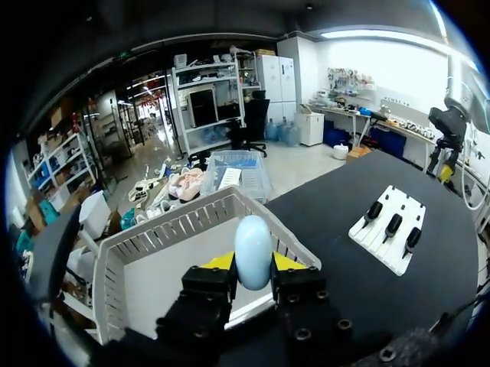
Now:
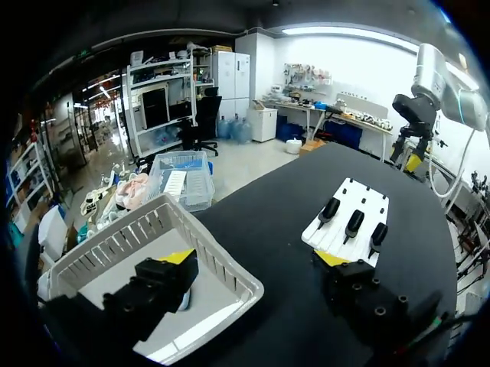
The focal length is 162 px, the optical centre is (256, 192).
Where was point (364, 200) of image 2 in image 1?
[403, 207]
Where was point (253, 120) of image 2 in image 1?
[301, 124]
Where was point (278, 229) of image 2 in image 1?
[329, 225]
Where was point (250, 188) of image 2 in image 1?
[305, 188]
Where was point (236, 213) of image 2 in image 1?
[293, 209]
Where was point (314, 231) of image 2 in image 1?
[359, 229]
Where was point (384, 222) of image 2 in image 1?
[419, 227]
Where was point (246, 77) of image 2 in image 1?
[291, 81]
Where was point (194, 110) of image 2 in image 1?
[242, 112]
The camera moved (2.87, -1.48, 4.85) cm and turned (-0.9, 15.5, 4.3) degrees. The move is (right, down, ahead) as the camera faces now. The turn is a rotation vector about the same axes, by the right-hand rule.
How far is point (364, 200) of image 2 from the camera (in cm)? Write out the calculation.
Match in image 1: (403, 207)
Lens distortion: too large to triangulate
Estimated depth ≈ 34.7 cm
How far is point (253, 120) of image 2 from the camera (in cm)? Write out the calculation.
Match in image 1: (301, 124)
Lens distortion: too large to triangulate
Estimated depth ≈ 272.5 cm
